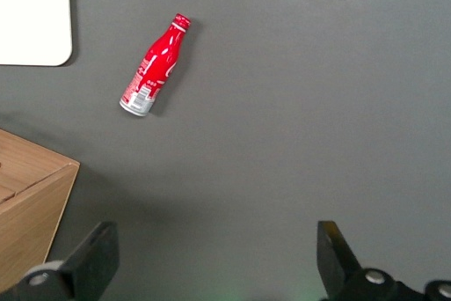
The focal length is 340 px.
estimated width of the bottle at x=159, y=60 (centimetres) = 5.1
